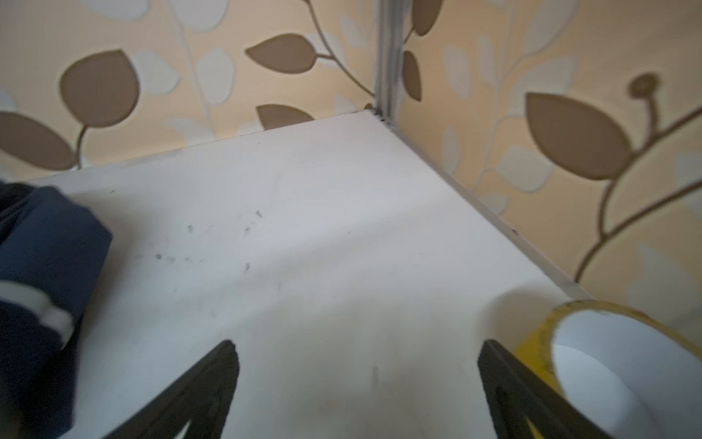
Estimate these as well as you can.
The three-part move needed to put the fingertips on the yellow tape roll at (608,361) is 6.6 inches right, 2.5 inches down and 1.7 inches forward.
